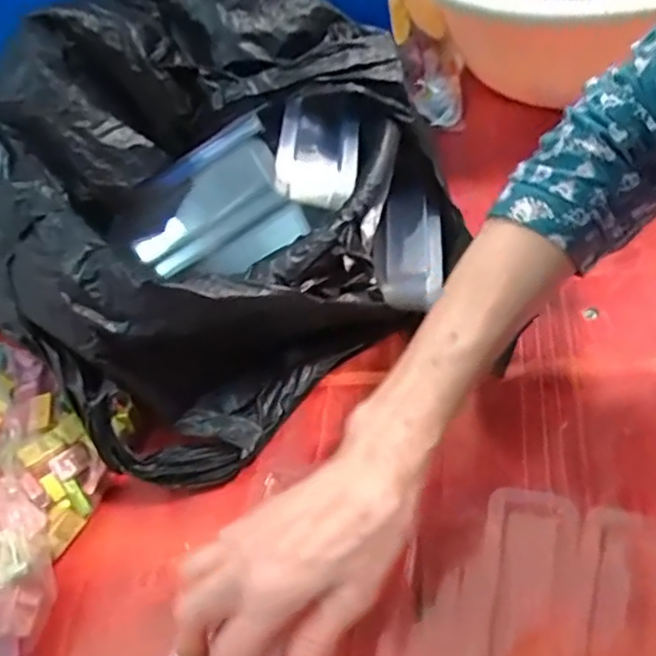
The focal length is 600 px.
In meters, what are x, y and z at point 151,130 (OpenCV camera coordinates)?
(-0.109, -0.121, 0.380)

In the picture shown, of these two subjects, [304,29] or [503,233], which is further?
[304,29]

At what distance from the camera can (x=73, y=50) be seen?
0.34 meters

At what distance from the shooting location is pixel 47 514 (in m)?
0.36

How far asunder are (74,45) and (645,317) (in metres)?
0.38

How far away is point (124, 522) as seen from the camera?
38.4 cm

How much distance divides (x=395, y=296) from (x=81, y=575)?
0.874ft

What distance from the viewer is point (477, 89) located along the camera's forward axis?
539mm

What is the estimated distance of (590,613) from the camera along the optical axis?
28.8 centimetres

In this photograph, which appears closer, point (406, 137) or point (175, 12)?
point (175, 12)

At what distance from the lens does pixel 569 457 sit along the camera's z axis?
0.34m

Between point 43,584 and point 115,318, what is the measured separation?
0.16 meters

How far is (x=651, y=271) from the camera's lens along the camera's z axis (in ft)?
1.34

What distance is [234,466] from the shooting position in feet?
1.25

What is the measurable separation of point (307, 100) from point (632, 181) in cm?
20.1

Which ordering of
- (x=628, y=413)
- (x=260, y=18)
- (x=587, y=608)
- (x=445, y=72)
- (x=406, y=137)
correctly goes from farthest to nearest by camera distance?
(x=445, y=72) > (x=406, y=137) > (x=260, y=18) > (x=628, y=413) > (x=587, y=608)

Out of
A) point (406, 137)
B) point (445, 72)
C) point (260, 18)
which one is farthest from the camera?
point (445, 72)

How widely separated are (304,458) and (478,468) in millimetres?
111

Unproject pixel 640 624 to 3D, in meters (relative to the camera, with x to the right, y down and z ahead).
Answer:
(0.151, 0.144, 0.278)

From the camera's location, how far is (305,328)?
0.36 metres

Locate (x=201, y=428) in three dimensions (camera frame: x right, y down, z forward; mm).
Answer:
(-81, 65, 383)

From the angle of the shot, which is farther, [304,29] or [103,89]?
[304,29]

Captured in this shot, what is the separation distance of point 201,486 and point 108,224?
0.560 ft
